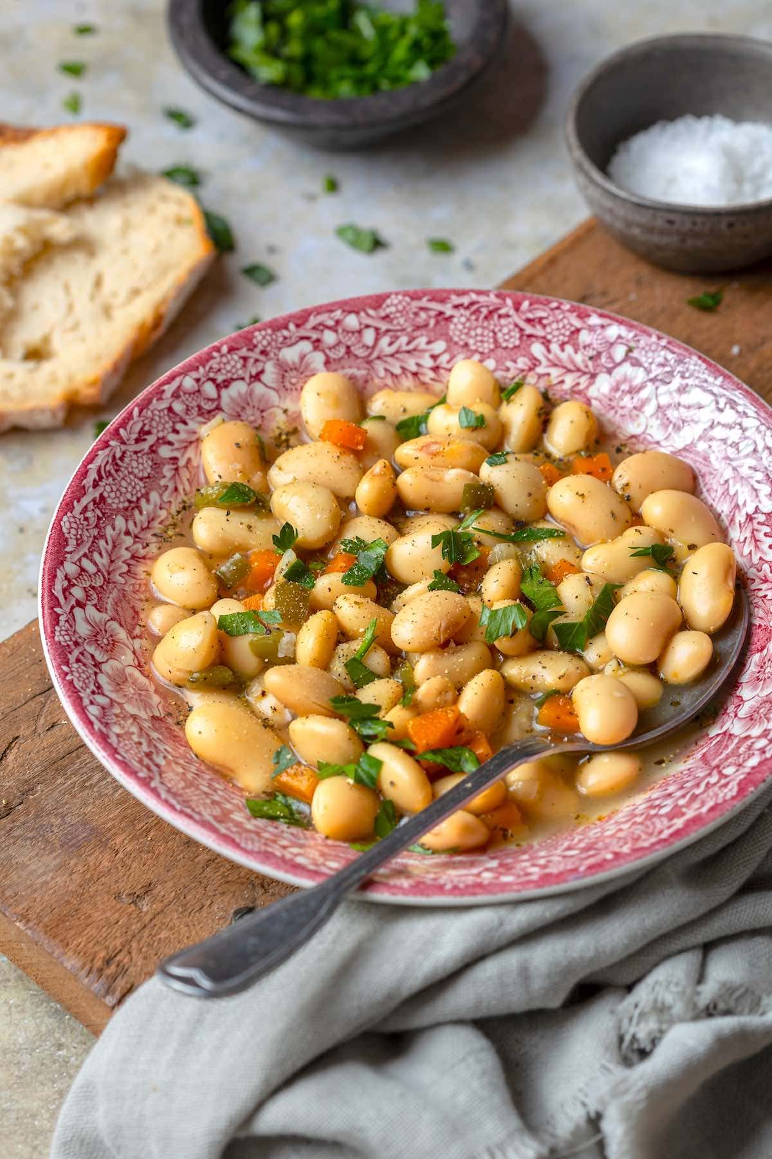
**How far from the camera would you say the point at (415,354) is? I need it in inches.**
Looks like 24.2 in.

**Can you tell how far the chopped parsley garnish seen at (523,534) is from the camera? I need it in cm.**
Close to 55.5 cm.

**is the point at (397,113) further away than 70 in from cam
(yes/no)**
No.

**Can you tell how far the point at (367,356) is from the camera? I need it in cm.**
Depth: 61.3 cm.

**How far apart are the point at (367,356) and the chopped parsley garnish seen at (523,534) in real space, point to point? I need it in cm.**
They're about 9.8 cm apart.

